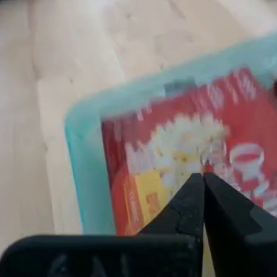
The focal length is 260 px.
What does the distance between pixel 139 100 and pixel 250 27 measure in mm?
181

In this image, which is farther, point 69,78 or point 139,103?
point 69,78

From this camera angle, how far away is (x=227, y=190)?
82 millimetres

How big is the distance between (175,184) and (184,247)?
0.294ft

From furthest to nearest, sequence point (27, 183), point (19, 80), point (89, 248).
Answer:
point (19, 80)
point (27, 183)
point (89, 248)

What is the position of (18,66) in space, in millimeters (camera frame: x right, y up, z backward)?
(-134, 82, -311)

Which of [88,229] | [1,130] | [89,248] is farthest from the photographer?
[1,130]

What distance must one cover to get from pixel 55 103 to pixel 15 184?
0.085 metres

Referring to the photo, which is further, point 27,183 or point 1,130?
point 1,130

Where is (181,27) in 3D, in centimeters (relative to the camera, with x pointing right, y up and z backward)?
(4.9, 12.7, -28.4)

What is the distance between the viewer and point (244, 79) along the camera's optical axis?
147 millimetres

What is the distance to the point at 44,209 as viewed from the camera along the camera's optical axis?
207 millimetres

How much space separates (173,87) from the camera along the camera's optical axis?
0.159 metres

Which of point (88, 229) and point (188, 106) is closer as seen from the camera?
point (188, 106)

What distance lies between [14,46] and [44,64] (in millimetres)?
61

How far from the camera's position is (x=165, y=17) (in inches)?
11.77

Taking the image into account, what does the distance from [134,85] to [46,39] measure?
0.209 meters

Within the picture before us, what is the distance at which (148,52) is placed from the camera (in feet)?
0.899

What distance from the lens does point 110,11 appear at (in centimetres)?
33.0

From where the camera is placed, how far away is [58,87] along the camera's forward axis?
0.908ft

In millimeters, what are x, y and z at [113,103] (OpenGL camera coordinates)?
(-15, 22, -167)

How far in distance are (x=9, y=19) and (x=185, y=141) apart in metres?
0.346

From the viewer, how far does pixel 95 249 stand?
0.036 m
